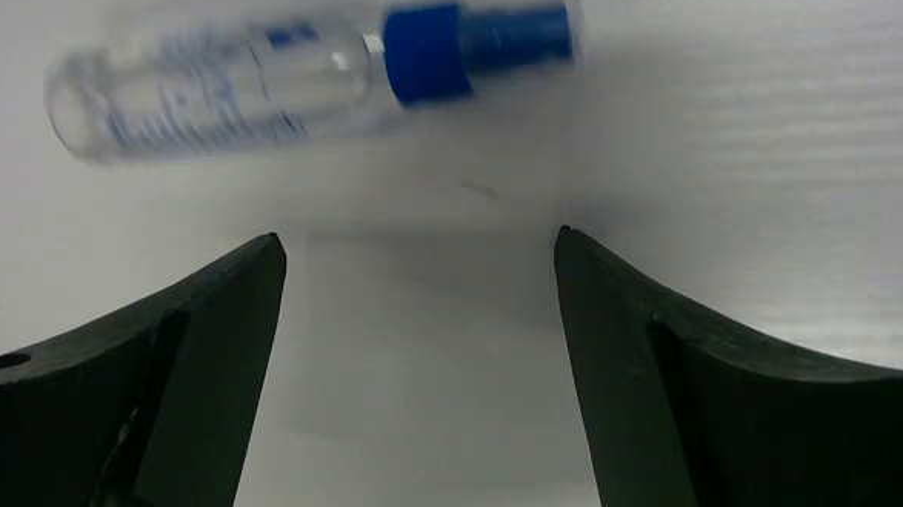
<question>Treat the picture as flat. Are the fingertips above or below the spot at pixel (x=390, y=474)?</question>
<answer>above</answer>
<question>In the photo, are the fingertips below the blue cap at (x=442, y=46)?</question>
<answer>yes</answer>
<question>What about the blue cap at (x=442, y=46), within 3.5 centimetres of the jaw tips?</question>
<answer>no</answer>
